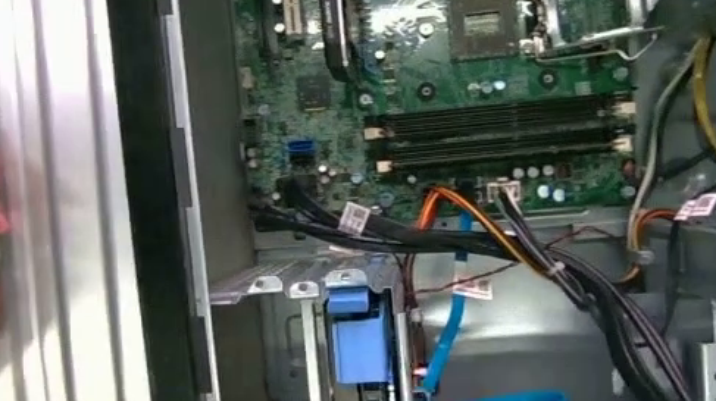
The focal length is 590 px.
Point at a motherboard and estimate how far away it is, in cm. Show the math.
Location: (432, 16)
Endpoints: (237, 45), (616, 45)
Size in the image = 616 − 237 = 379 px
Real size ≈ 23.5 cm
Distance = focal length × real size ÷ size in the image = 590 × 23.5 ÷ 379 = 36.6 cm
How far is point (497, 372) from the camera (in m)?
0.395
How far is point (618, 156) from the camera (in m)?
0.359
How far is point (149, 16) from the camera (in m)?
0.224
